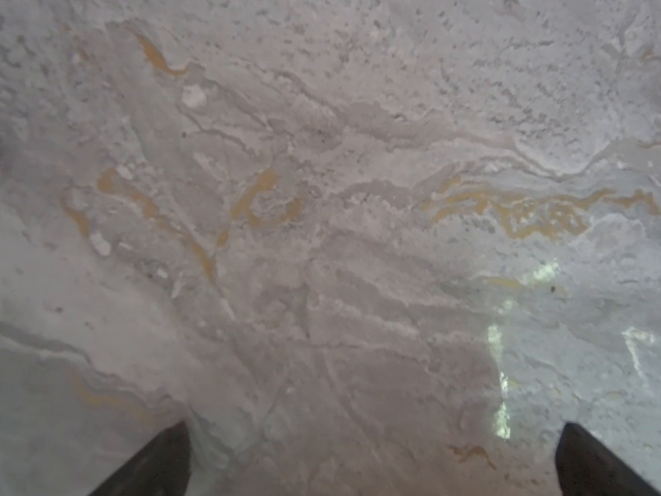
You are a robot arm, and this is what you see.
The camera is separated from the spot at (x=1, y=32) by 3.9 inches.
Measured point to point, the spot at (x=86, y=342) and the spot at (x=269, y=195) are 2.2 inches apart.
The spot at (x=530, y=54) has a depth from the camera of 4.0 inches.
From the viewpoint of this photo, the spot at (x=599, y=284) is 4.2 inches away.
